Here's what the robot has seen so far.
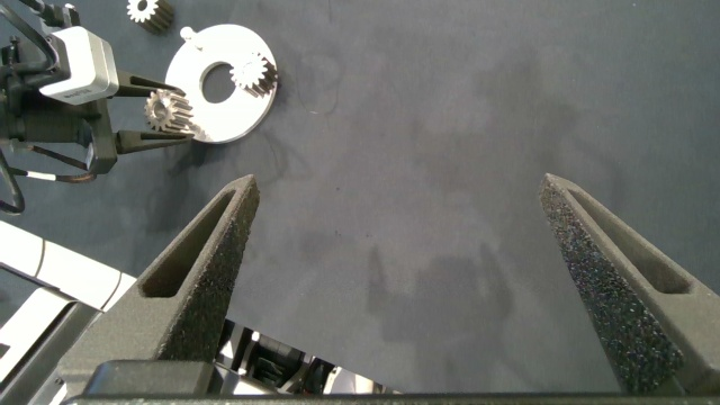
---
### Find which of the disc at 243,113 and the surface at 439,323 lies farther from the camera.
Farther: the disc at 243,113

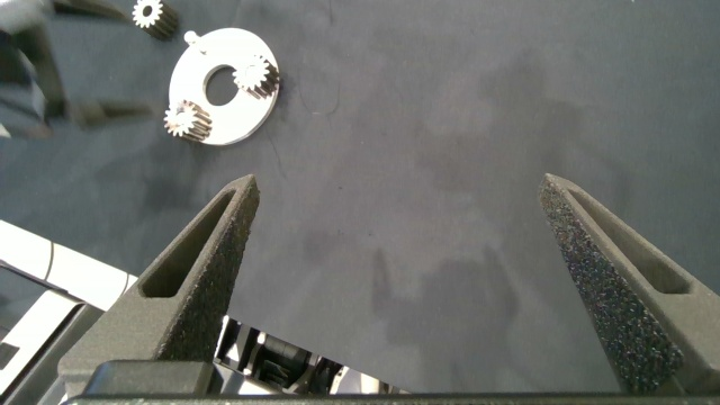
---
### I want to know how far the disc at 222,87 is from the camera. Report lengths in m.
0.424 m, roughly.

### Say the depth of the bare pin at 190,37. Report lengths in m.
That's 0.417 m.

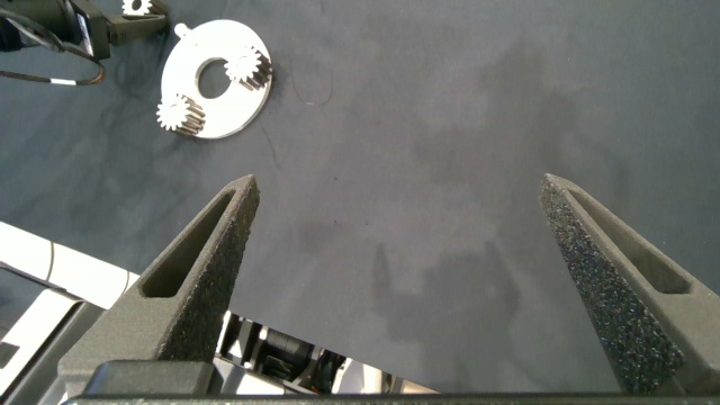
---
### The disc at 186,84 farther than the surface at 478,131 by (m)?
By about 0.066 m.

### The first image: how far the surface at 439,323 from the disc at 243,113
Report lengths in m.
Just about 0.298 m.

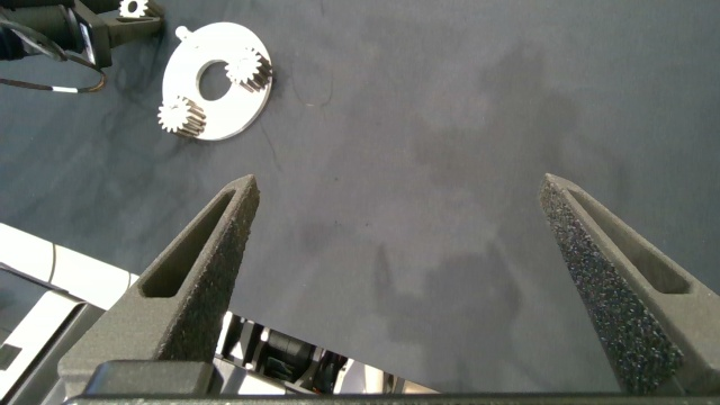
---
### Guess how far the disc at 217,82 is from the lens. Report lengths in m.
The disc at 217,82 sits about 0.421 m away.

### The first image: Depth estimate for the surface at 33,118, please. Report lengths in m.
About 0.290 m from the camera.

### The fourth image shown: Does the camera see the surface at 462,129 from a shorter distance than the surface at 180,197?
Yes

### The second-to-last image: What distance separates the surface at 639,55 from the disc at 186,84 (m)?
I'd say 0.462 m.

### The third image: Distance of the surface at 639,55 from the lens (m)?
Depth: 0.327 m.

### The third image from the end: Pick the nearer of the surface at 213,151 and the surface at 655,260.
Closer: the surface at 655,260

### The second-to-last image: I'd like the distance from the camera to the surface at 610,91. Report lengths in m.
Roughly 0.329 m.

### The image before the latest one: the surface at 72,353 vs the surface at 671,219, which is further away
The surface at 671,219 is the farther one.

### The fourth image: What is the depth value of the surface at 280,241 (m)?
Its depth is about 0.384 m.

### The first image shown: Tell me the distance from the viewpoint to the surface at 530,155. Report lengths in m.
The camera is 0.343 m from the surface at 530,155.

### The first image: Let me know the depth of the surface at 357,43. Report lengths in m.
0.391 m from the camera.

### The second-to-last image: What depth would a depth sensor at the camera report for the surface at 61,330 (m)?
Close to 0.452 m.

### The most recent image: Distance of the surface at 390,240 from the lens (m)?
0.359 m.

